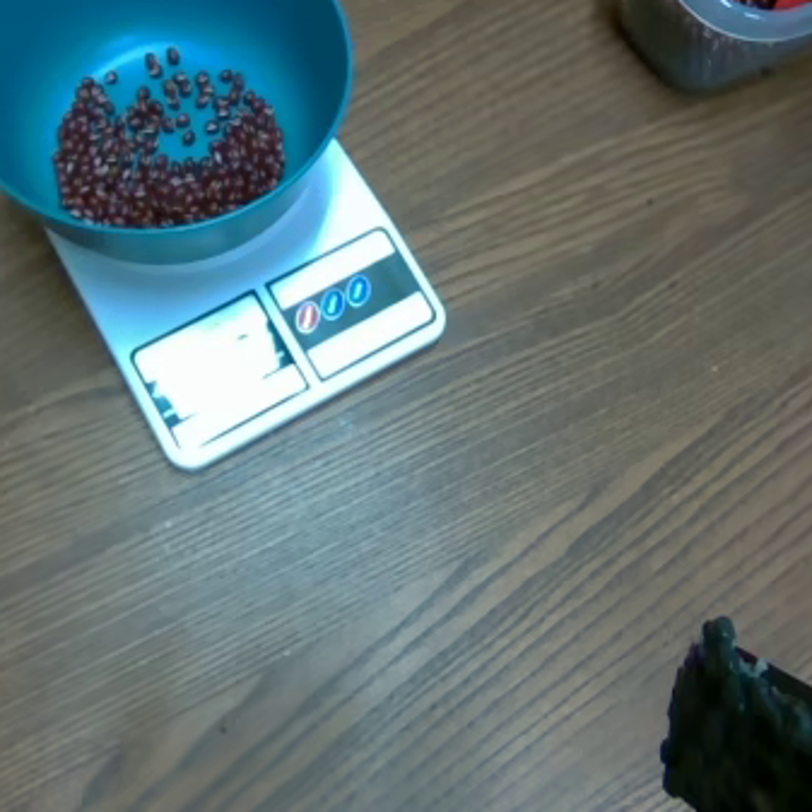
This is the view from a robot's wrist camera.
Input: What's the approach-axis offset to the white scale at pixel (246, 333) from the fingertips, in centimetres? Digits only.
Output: 27.9
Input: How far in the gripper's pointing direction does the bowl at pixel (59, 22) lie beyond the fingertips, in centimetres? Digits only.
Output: 33.6
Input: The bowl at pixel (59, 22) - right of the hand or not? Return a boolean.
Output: False
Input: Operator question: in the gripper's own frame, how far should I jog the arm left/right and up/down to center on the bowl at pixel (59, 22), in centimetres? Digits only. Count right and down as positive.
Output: -12.2, -7.0
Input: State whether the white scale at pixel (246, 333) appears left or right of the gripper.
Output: left
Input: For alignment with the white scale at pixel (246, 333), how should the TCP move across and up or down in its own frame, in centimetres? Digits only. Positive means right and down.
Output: -3.3, 6.5
